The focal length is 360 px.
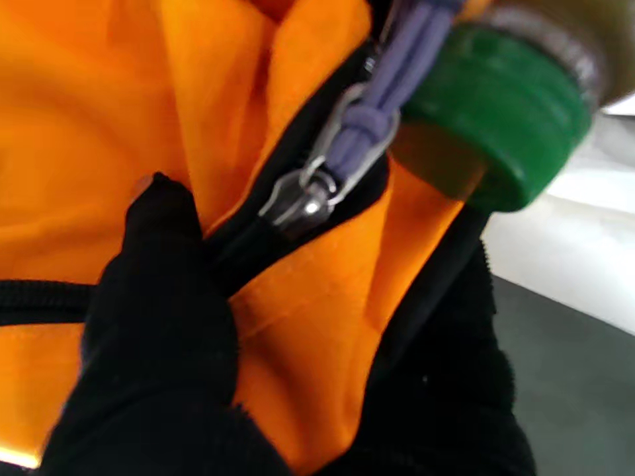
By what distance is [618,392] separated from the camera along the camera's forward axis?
43.9 centimetres

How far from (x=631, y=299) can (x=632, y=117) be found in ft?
0.78

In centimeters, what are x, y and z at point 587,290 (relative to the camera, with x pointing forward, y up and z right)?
(48.7, -7.0, 35.6)

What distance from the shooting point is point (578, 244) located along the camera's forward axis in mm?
509

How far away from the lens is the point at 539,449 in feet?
1.46

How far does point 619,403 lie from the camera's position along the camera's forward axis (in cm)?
43.4

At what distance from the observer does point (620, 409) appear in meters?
0.43

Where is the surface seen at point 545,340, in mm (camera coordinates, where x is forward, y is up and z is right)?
(494, -138, 307)

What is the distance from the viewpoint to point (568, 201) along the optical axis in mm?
534

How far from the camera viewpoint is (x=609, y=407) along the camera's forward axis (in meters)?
0.44

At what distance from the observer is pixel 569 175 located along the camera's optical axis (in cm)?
52.9

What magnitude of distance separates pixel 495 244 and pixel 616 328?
0.590 feet

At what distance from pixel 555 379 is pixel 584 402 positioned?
3.7 cm
